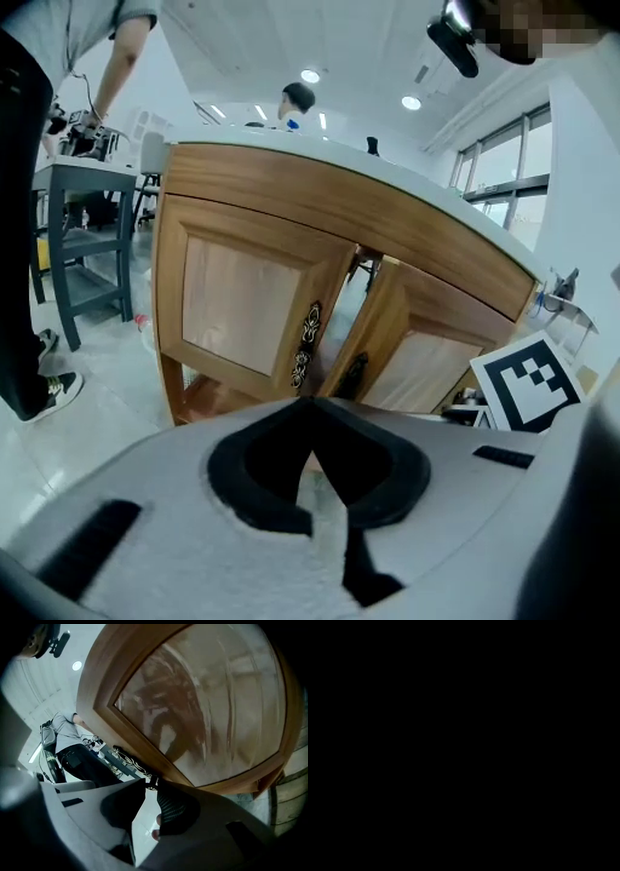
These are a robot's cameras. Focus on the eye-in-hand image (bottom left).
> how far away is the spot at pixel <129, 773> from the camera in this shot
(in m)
~1.032 metres
